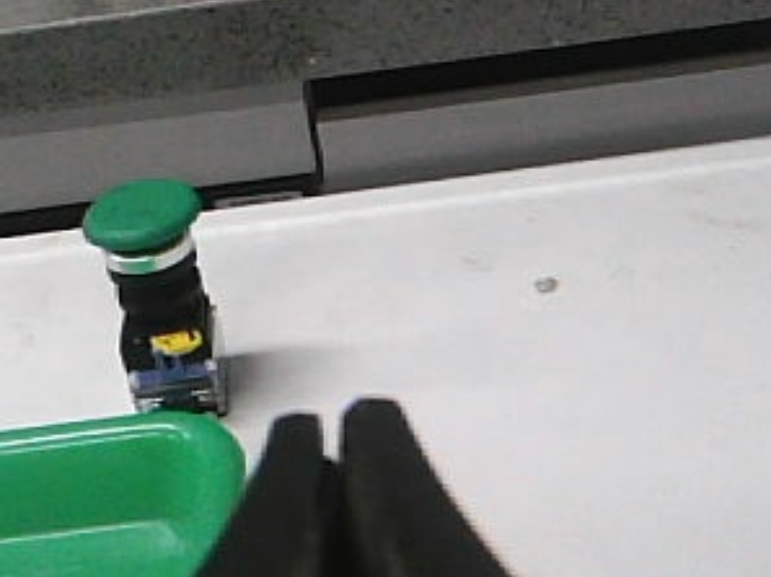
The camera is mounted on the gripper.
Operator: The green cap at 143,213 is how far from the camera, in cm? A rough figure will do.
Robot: 41 centimetres
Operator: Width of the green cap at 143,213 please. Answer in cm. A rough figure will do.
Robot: 4 centimetres
